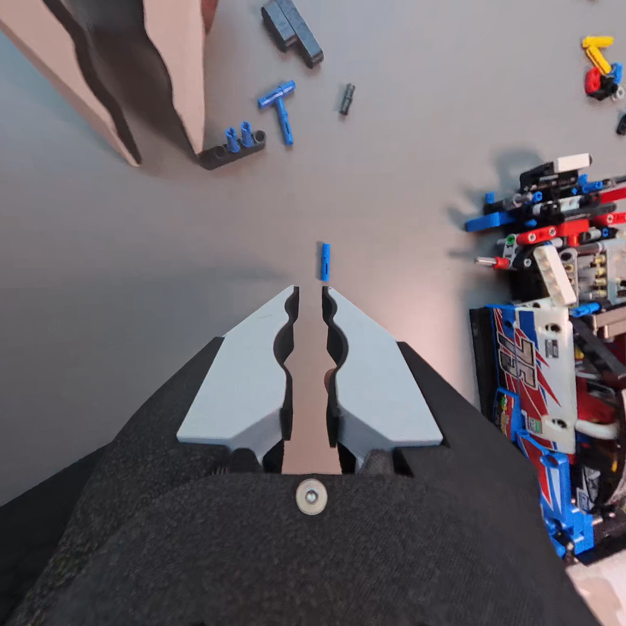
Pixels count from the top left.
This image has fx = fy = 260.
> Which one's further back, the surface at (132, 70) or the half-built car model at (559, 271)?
the half-built car model at (559, 271)
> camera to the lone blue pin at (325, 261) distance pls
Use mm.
166 millimetres
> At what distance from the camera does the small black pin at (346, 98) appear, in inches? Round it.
6 inches
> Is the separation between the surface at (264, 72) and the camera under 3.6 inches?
no
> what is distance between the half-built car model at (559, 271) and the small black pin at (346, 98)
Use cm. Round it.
17 centimetres
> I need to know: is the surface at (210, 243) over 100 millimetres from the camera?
yes
